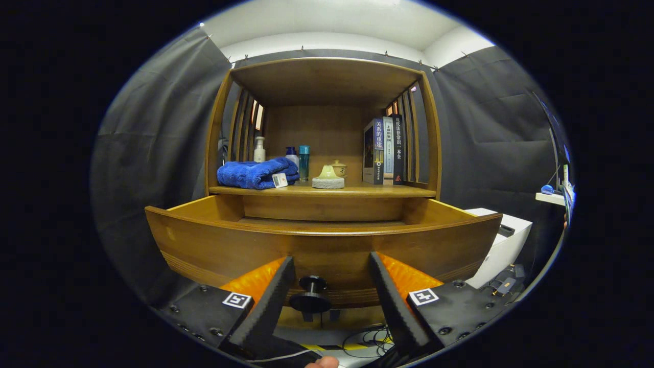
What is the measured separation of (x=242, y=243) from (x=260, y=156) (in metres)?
0.53

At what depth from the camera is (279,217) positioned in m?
0.48

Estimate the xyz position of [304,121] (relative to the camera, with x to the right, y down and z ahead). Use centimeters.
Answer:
(-11.9, -35.3, 67.7)

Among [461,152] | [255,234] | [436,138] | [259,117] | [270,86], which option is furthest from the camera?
[461,152]

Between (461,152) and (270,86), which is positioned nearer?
(270,86)

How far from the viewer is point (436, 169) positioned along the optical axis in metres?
0.34

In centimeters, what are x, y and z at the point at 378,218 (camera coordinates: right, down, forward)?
(14.3, 9.6, 48.6)

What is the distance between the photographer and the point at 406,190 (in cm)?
37.2

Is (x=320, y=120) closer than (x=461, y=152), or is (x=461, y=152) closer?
(x=320, y=120)

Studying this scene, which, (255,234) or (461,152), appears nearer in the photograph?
(255,234)

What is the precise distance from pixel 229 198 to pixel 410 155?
56.4 centimetres

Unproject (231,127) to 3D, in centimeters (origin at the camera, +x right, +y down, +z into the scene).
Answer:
(-31.2, -22.6, 41.7)

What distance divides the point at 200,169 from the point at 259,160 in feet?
2.28

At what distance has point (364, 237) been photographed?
5.75 inches

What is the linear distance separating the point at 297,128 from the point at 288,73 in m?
0.32

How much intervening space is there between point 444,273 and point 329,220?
36.2 cm

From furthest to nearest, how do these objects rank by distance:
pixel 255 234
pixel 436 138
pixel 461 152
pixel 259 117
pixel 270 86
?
pixel 461 152, pixel 259 117, pixel 270 86, pixel 436 138, pixel 255 234

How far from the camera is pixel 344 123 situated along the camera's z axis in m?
0.68

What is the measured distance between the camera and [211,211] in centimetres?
30.9

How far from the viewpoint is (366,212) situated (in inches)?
18.92

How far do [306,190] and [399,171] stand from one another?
0.34m

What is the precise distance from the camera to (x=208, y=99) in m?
0.84

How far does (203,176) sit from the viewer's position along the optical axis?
0.92 meters
